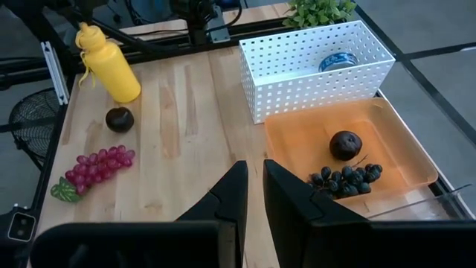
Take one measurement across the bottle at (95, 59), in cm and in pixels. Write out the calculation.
True size ≈ 17.8 cm
Endpoints: (79, 30), (119, 102)
Apparent size = √((119 - 79)² + (102 - 30)²) = 82 px
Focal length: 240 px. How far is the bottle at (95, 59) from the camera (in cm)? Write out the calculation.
Distance = focal length × true size / apparent size = 240 × 17.8 / 82 = 52.1 cm
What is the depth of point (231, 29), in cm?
72.3
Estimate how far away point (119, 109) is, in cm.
52.7
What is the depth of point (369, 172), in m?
0.418
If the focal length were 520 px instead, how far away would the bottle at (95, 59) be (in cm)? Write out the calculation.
Distance = focal length × true size / apparent size = 520 × 17.8 / 82 = 112.9 cm
